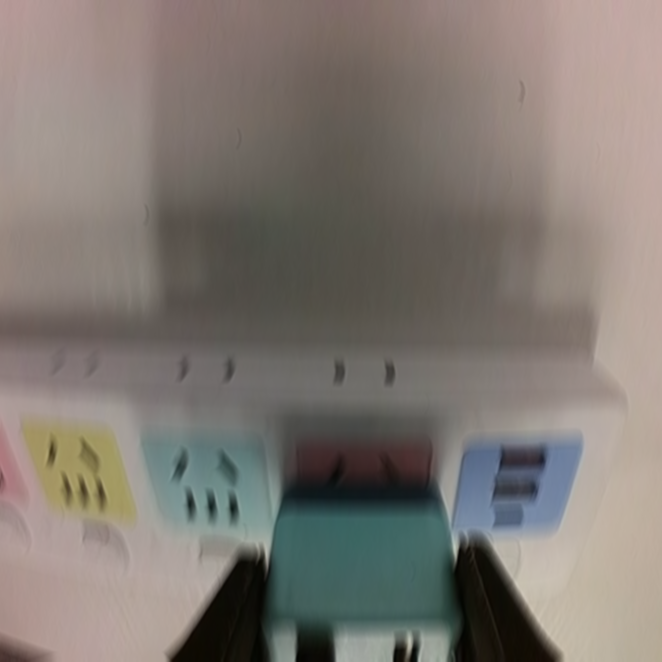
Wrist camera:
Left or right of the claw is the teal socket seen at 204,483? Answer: Left.
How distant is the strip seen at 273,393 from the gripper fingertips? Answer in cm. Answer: Approximately 4.3 cm.
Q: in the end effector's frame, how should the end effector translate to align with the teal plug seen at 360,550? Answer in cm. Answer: Right: 0.1 cm and up: 1.0 cm.
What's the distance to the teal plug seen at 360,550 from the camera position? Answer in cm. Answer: Approximately 8.8 cm.
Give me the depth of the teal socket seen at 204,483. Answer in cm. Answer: Approximately 10.5 cm.
